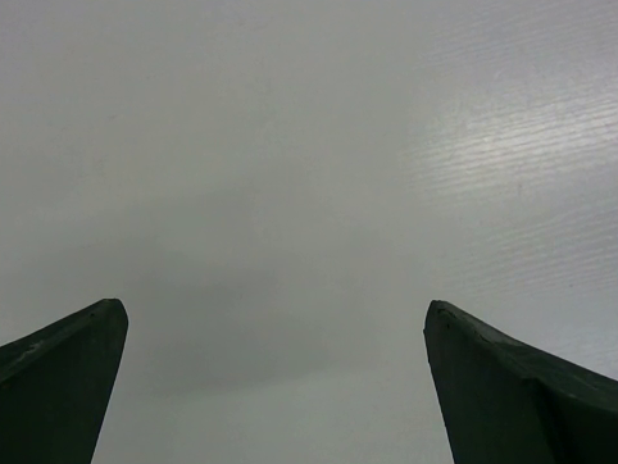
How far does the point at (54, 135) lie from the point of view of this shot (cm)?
34.2
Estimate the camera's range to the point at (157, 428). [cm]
35.3
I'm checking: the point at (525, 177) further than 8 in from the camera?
Yes
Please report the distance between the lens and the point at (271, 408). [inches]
13.4
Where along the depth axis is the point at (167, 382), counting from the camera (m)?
0.348
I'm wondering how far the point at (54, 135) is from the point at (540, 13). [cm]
31.9
